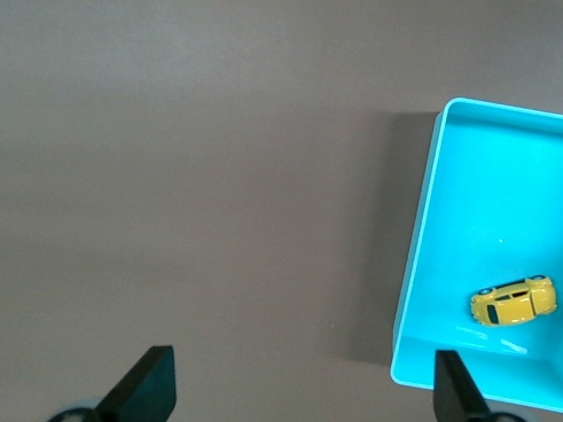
the car at [516, 302] measured width - 0.051 metres
the car at [516, 302] long side - 0.104 metres
